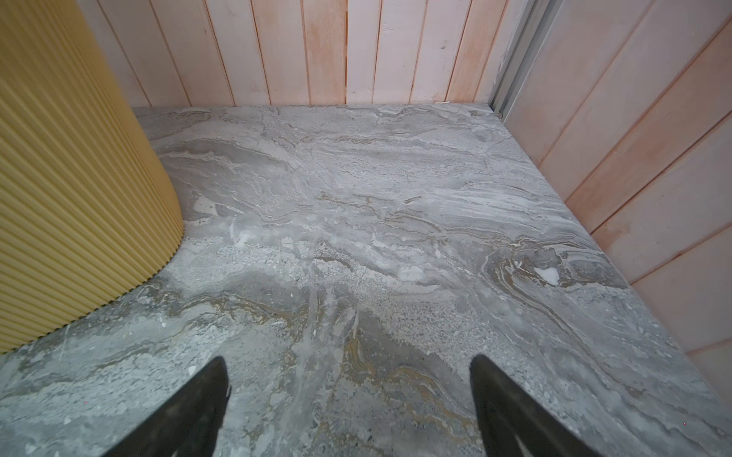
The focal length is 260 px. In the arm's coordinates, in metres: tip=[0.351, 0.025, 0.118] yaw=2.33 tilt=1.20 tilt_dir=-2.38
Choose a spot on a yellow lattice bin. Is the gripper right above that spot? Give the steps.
Yellow lattice bin: pixel (92, 222)
Where the gripper would land: (353, 418)
Offset right in the picture ≈ -0.179 m
Offset up in the picture ≈ 0.091 m
Picture right, in the arm's axes = (cos(yaw), sin(yaw)) = (cos(2.33), sin(2.33)) = (-0.688, 0.725)
Picture up, in the arm's axes = (-sin(yaw), cos(yaw)) = (-0.725, -0.688)
Move = offset right * picture right + offset up * picture up = -0.179 * (-0.688, 0.725) + 0.091 * (-0.725, -0.688) = (0.057, -0.192) m
Goal = tip + move = (0.351, 0.025) + (0.057, -0.192) = (0.408, -0.167) m
Distance to move = sqrt(0.057^2 + (-0.192)^2) = 0.200 m
Lined up (within 0.02 m)? 0.200 >= 0.02, so no
